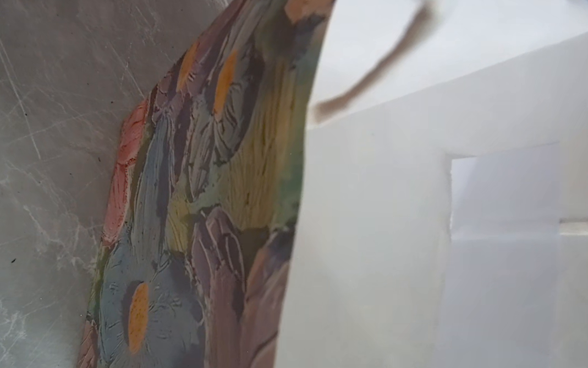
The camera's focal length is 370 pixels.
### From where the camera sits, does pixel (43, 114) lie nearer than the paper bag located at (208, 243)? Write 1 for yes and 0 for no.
0

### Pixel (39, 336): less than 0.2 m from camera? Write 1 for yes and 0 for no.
0

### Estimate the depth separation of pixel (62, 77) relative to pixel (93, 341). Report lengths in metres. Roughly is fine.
The range offset of pixel (62, 77) beyond pixel (93, 341) is 0.04 m.

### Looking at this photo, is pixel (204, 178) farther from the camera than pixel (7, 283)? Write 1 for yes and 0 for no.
0

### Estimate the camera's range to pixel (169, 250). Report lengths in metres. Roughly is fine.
Relative to the camera, pixel (169, 250) sits at a depth of 0.15 m.

